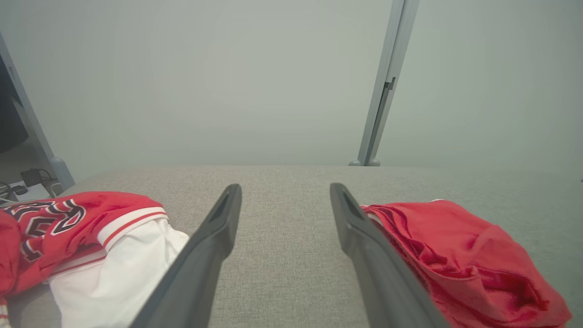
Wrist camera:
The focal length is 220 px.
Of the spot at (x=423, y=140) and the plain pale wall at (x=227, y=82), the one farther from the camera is the spot at (x=423, y=140).
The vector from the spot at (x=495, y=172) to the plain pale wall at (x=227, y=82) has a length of 26.3 inches.
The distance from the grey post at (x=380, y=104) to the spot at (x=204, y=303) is 28.6 inches.
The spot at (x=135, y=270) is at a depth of 7.6 inches.
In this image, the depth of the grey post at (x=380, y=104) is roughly 26.8 inches.
